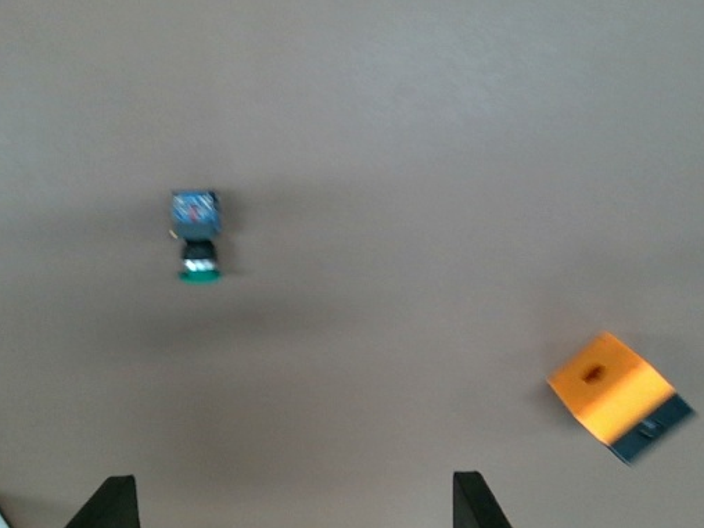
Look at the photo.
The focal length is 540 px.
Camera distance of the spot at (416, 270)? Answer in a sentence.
The camera sees the spot at (416, 270) at a depth of 0.483 meters.
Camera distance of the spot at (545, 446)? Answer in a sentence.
The camera sees the spot at (545, 446) at a depth of 0.526 meters.
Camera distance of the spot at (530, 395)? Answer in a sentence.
The camera sees the spot at (530, 395) at a depth of 0.513 meters.
